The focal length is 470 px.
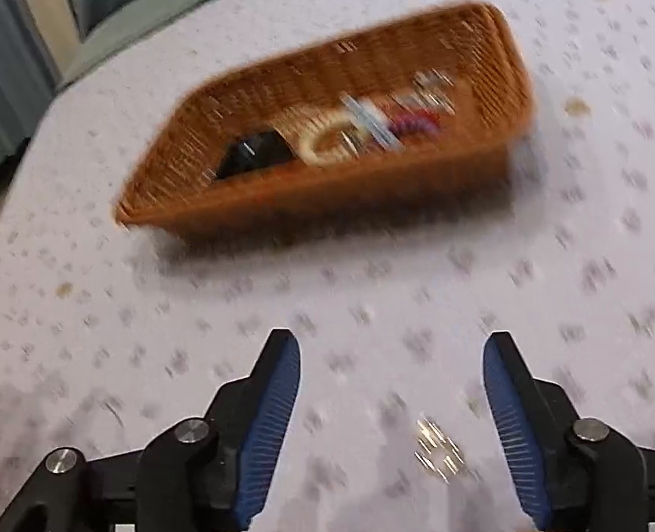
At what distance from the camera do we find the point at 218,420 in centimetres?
8.9

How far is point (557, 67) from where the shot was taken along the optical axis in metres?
0.326

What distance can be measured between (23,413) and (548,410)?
1.135ft

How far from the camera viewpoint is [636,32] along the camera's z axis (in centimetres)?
32.4

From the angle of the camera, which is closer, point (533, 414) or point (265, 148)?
point (533, 414)

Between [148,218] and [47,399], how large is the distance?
154mm

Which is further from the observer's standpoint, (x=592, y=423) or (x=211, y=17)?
(x=211, y=17)

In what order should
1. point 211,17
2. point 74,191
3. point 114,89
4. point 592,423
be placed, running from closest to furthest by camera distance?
point 592,423
point 74,191
point 114,89
point 211,17

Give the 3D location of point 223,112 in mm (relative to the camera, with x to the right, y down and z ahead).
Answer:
(-101, -142, 416)

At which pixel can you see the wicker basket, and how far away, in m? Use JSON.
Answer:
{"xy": [494, 53], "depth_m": 0.259}

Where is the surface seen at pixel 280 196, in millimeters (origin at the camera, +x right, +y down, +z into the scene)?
(-26, -37, 250)

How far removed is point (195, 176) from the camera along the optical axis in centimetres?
37.9

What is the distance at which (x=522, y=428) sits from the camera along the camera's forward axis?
0.270ft

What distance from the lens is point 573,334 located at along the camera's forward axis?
18.2 cm

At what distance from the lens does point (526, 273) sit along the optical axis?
0.214m

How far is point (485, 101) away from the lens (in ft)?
0.949

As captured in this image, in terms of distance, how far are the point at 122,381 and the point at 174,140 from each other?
20.7 cm

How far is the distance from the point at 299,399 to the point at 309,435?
0.021 metres
